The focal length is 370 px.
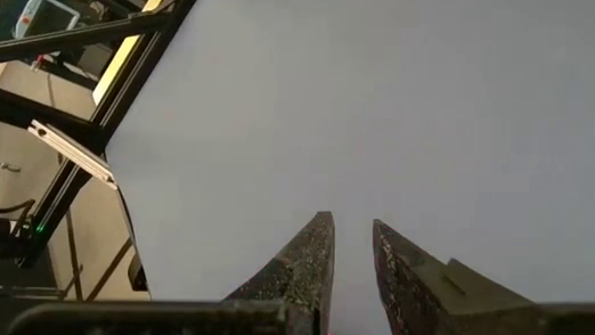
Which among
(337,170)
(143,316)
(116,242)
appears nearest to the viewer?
(143,316)

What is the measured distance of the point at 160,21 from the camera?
21.71 inches

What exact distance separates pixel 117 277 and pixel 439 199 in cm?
219.3

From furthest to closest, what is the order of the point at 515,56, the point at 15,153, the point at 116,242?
the point at 15,153
the point at 116,242
the point at 515,56

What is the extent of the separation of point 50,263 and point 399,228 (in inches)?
119.50

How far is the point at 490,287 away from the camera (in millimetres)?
62

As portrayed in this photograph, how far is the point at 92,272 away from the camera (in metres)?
2.274

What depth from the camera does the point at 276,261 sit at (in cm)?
7.4

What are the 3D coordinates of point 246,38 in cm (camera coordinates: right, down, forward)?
(-6.0, -15.4, 43.8)

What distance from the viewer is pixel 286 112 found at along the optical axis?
35.3 centimetres

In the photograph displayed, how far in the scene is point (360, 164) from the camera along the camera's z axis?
282 millimetres

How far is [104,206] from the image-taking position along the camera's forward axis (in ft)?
8.044

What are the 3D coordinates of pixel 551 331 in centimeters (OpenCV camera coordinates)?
(2.5, 1.6, 3.6)

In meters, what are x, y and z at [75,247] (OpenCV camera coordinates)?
(-1.492, 0.541, 2.539)

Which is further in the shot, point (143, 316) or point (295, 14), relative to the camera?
point (295, 14)

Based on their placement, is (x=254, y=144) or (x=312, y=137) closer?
(x=312, y=137)

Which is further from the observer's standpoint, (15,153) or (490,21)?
(15,153)

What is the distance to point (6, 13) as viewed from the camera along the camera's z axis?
199.5 centimetres

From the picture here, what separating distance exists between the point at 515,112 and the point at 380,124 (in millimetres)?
93

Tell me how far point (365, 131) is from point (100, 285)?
2.327m

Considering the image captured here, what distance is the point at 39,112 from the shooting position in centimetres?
54.0

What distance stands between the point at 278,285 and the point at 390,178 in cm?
21.1

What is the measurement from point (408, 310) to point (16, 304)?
9.433ft
